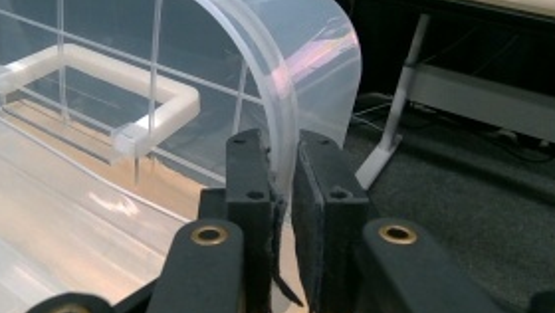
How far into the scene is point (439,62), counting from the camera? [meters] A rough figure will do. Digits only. 1.5
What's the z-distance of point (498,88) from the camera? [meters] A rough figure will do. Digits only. 1.4
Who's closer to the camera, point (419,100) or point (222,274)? point (222,274)
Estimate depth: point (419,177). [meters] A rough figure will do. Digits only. 1.6
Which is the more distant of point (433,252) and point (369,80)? point (369,80)
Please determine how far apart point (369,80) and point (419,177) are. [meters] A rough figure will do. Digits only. 0.5
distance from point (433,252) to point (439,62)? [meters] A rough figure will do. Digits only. 1.6
